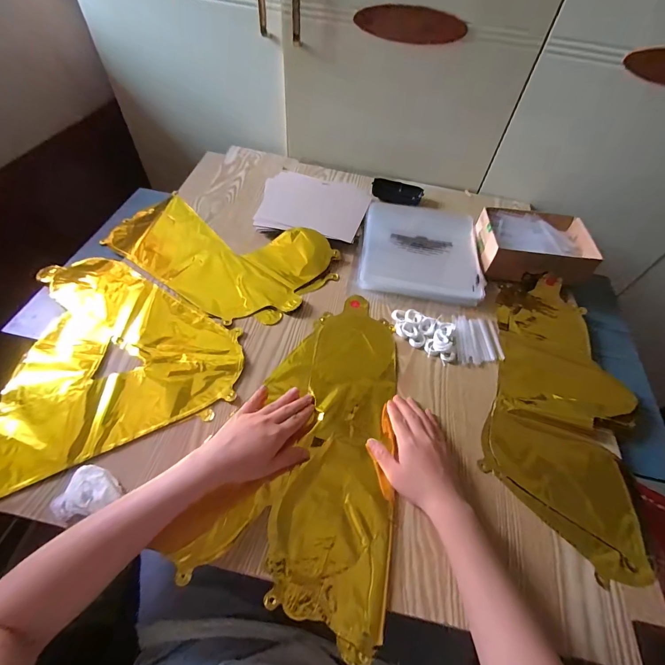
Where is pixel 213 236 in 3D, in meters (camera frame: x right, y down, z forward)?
(-0.231, -0.186, 0.670)

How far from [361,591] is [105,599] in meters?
0.42

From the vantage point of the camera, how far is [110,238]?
673 mm

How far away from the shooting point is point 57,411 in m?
0.45

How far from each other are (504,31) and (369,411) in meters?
0.72

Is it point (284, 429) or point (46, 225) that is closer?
point (284, 429)

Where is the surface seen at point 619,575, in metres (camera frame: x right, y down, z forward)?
(0.320, 0.271, 0.386)

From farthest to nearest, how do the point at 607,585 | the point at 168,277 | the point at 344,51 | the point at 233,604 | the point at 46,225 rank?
the point at 46,225
the point at 344,51
the point at 168,277
the point at 233,604
the point at 607,585

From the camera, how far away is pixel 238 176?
0.80 metres

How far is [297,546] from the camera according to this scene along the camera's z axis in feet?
1.23

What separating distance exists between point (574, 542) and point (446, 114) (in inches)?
31.68

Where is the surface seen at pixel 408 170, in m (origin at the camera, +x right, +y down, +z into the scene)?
(0.191, -0.405, 0.865)

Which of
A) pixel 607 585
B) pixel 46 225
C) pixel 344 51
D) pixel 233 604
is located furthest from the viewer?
pixel 46 225

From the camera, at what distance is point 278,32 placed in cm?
68.5

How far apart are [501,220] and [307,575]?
654 millimetres

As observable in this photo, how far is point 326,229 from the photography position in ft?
2.23

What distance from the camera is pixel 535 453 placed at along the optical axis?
461mm

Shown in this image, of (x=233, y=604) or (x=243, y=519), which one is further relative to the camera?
(x=233, y=604)

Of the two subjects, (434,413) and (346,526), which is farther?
(434,413)

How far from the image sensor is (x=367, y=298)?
60.1 cm

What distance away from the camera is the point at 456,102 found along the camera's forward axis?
0.73m

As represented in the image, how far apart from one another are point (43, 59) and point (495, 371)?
1.42 metres

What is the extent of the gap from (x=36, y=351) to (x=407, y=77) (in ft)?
2.77
